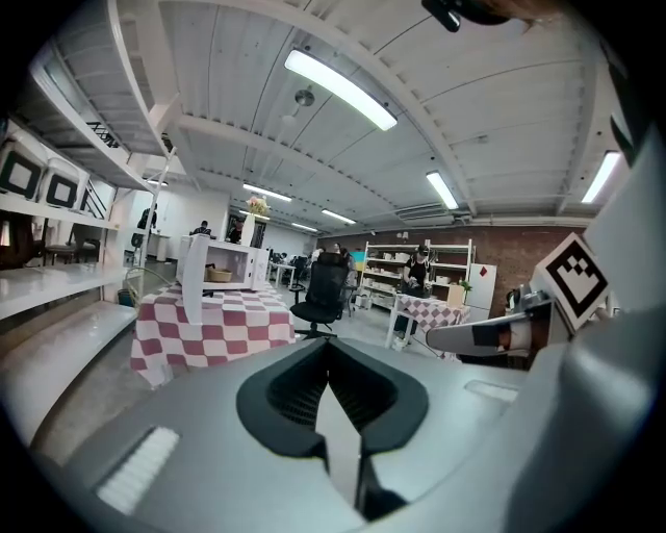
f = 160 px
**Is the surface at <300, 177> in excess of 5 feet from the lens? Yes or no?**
yes

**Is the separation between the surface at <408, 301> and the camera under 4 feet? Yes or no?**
no

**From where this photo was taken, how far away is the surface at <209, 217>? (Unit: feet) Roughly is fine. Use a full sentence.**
Judging by eye, the surface at <209, 217> is 12 feet from the camera.

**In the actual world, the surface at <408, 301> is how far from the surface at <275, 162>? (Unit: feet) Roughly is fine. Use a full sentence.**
The distance separating the surface at <408, 301> and the surface at <275, 162> is roughly 11 feet.

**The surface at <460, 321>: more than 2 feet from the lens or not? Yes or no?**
yes

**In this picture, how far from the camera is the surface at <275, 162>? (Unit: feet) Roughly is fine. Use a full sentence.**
The distance from the camera to the surface at <275, 162> is 9 feet.

